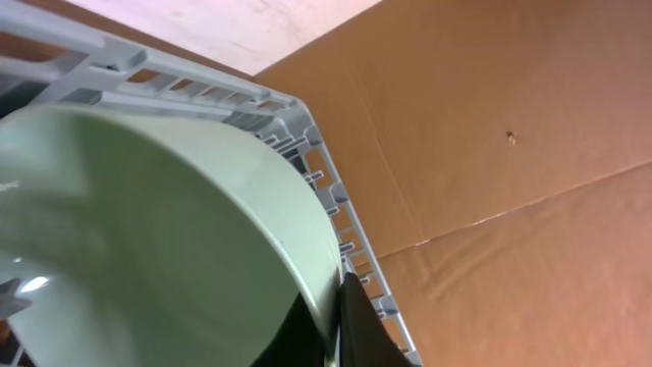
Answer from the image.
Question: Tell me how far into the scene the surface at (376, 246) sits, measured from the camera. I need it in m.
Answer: 0.608 m.

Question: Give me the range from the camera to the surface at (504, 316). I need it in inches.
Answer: 22.3 in.

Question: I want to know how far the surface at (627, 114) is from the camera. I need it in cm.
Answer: 48.7 cm.

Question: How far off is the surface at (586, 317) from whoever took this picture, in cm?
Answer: 53.5 cm.

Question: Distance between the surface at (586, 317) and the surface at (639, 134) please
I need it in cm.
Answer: 29.9 cm.

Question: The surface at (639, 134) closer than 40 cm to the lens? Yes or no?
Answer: No.

